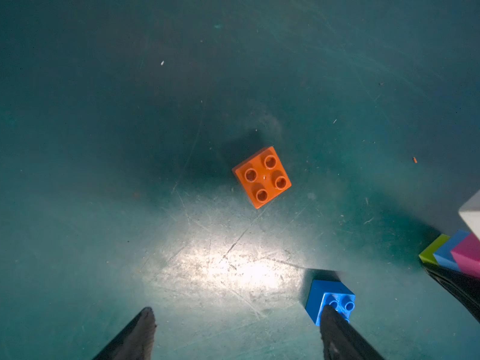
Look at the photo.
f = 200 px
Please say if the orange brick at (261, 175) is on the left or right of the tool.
right
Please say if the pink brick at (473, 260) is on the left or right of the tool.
right
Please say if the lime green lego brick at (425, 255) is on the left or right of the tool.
right
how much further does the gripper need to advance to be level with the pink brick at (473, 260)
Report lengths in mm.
50mm
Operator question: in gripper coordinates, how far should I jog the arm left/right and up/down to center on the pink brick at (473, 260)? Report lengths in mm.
right: 178mm, down: 24mm
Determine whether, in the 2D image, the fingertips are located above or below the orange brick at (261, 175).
below
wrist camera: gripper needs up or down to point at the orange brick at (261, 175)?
up
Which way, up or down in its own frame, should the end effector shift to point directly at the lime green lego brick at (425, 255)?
down
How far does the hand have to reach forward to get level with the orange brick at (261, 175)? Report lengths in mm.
70mm
